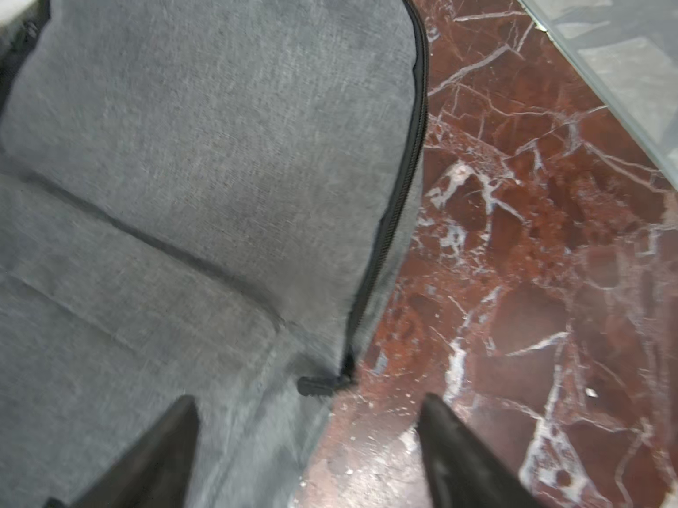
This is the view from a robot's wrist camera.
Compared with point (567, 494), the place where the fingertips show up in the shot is higher.
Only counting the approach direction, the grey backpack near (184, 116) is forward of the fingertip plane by 138 mm.
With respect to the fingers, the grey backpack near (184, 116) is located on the left.
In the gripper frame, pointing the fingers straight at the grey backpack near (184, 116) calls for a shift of 78 mm left and 69 mm up.
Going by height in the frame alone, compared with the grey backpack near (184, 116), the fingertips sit lower.
